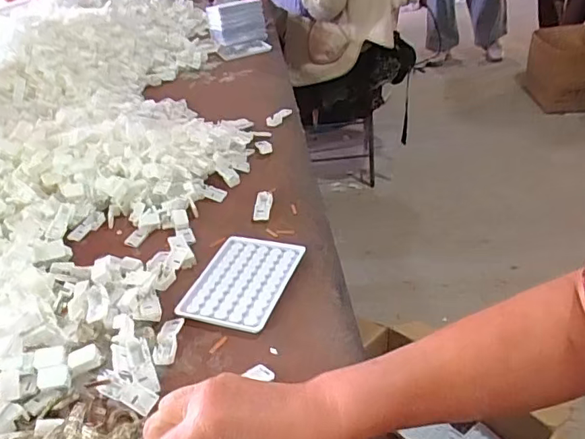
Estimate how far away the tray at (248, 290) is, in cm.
54.0
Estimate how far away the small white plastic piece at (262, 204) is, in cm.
66.2
